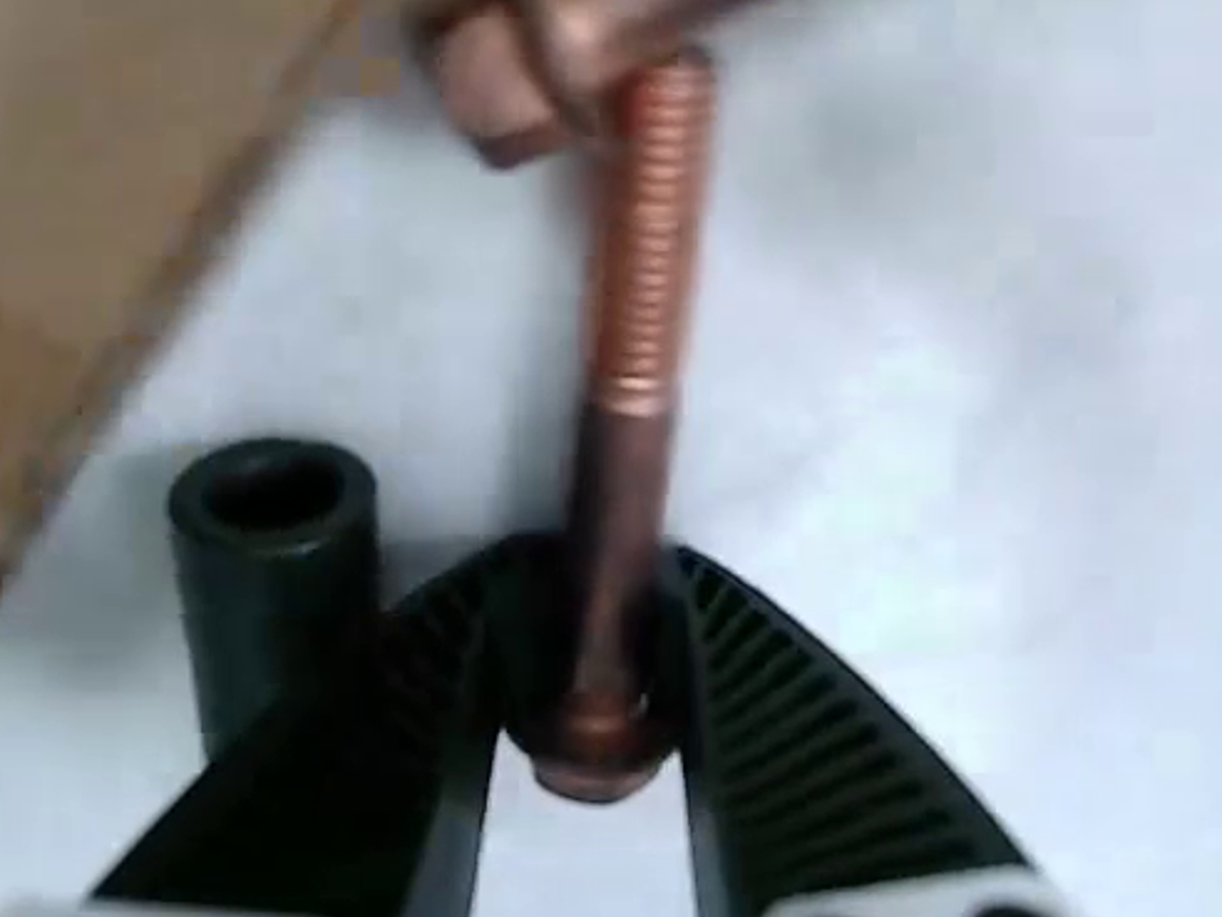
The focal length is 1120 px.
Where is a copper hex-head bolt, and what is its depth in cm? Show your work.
Position in the image: (602, 751)
Opposite edges: (596, 801), (675, 57)
Size in the image = √((675 − 596)² + (801 − 57)²) = 748 px
Physical size ≈ 8.1 cm
Depth = focal length × physical size ÷ size in the image = 1120 × 8.1 ÷ 748 = 12.1 cm
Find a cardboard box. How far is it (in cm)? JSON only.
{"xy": [95, 11], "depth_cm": 9.7}
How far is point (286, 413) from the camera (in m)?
0.12
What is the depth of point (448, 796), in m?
0.09
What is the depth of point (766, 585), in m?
0.14
